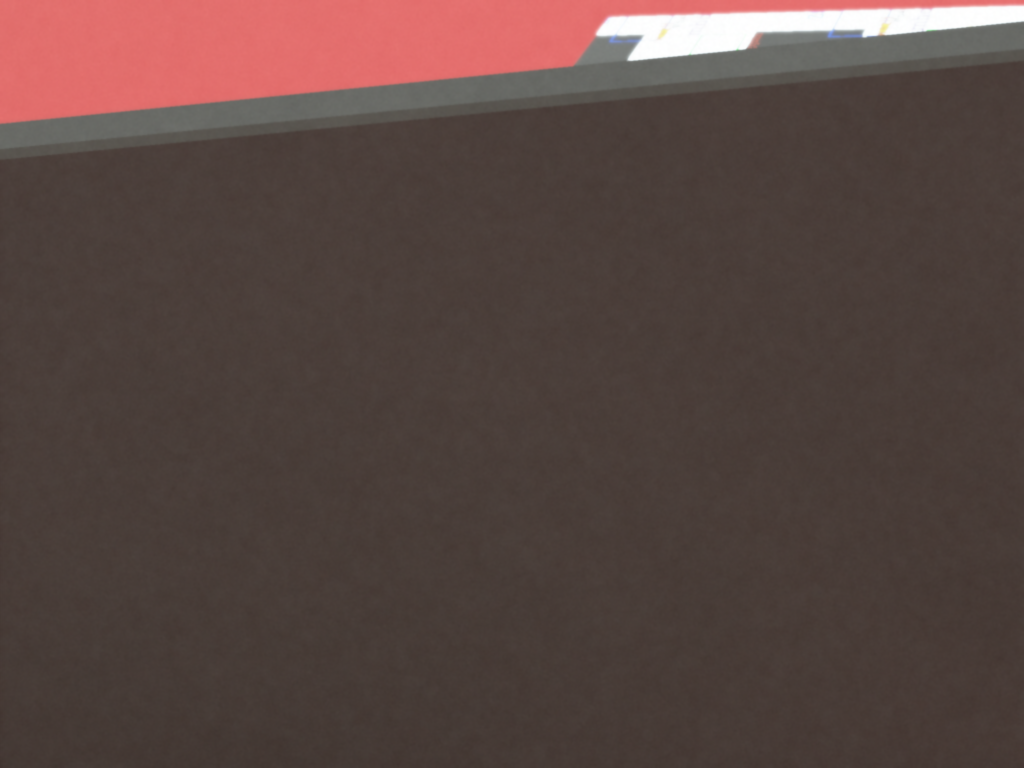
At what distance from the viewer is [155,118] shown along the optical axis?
0.289m

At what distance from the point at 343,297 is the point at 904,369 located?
77mm

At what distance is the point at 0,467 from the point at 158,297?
0.152 ft

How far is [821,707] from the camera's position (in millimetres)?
350

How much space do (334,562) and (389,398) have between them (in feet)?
0.122

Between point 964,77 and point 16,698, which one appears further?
point 16,698

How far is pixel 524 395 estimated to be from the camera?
310mm

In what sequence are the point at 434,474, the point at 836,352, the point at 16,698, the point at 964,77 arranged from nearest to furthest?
the point at 964,77
the point at 836,352
the point at 434,474
the point at 16,698

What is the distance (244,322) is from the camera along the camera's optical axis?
30.6 centimetres

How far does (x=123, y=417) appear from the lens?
322 millimetres

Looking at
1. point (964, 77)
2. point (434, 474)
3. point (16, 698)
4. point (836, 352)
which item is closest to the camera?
point (964, 77)

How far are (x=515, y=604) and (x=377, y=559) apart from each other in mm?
23

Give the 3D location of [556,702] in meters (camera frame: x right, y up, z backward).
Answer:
(0.007, -0.052, -0.356)

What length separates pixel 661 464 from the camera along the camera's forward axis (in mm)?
317

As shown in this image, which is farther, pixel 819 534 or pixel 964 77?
pixel 819 534

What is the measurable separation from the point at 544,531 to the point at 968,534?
6.2cm

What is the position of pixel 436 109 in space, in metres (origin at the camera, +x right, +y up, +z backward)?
(-0.010, 0.035, -0.279)

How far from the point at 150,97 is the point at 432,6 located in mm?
121

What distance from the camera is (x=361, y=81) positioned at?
833 millimetres

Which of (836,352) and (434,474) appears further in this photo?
(434,474)

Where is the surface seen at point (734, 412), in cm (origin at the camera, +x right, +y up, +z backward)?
(3.1, -0.4, -30.8)

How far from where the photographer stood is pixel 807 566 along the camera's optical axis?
0.328m

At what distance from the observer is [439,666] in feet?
1.159
